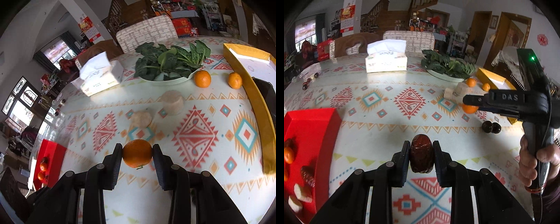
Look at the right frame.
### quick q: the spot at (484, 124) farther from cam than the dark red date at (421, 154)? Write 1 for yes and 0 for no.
1

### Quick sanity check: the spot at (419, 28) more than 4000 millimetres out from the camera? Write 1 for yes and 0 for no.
0

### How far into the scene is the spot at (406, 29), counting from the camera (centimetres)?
~190.2 centimetres

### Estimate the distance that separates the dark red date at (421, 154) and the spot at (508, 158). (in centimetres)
~21.8 centimetres

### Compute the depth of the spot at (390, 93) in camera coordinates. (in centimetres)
~24.7 centimetres

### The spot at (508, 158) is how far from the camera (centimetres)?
~16.7 centimetres

